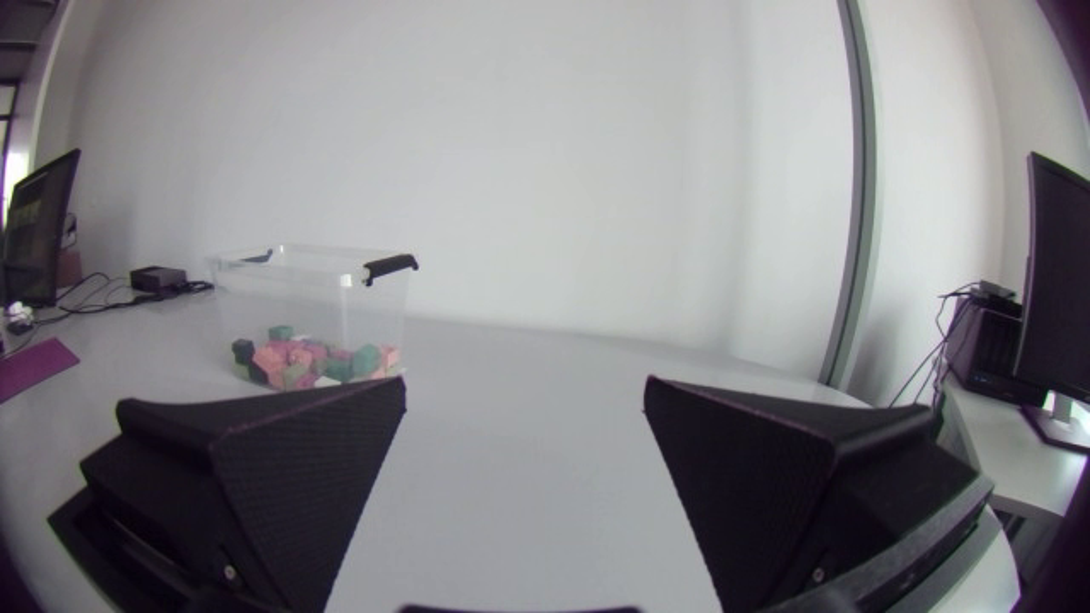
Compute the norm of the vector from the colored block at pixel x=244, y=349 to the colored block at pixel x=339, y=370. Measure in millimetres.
175 mm.
